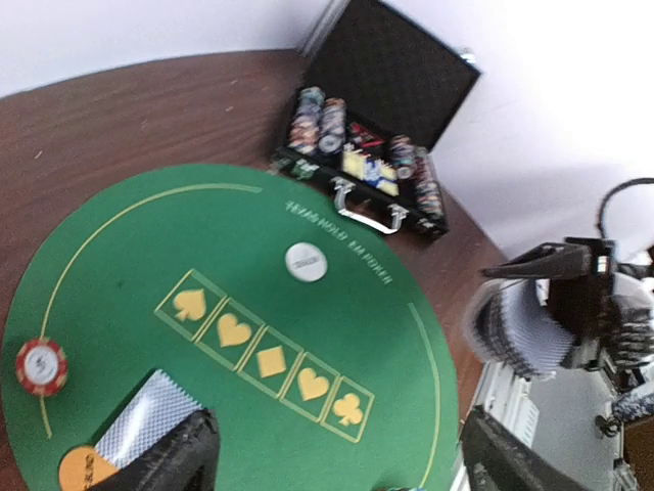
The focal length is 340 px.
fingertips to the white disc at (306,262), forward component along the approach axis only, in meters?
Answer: Approximately 0.281 meters.
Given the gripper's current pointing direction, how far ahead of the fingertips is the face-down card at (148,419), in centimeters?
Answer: Approximately 7.8 centimeters.
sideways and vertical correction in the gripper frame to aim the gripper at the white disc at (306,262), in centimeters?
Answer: Left: 4.0 centimeters and down: 8.1 centimeters.
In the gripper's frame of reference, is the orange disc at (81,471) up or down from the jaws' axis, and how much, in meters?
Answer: Down: 0.124 meters.
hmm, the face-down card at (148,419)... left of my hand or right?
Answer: Left.
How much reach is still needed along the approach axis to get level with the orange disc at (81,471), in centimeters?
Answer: Approximately 2.0 centimeters.
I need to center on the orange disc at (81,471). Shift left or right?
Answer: Left.
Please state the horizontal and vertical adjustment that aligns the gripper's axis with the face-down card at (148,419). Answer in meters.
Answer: Left: 0.145 meters and down: 0.117 meters.
